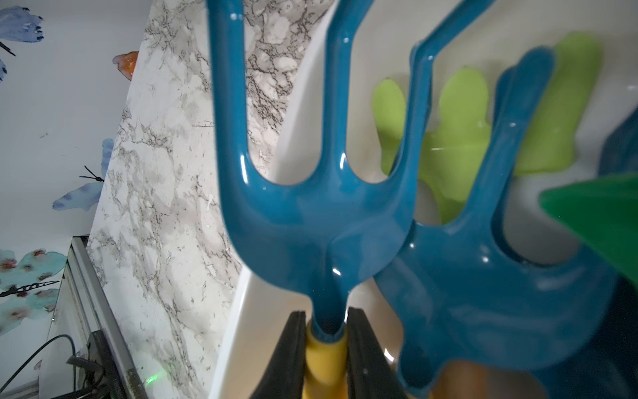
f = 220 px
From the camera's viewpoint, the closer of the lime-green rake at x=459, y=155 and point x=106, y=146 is the lime-green rake at x=459, y=155.
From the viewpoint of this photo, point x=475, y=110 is 3.5 inches away.
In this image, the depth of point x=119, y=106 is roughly 15.3 inches.
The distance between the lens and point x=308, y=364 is 3.0 inches.
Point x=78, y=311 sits 13.6 inches from the camera.
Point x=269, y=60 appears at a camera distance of 6.9 inches.
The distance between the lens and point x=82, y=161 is 15.6 inches.
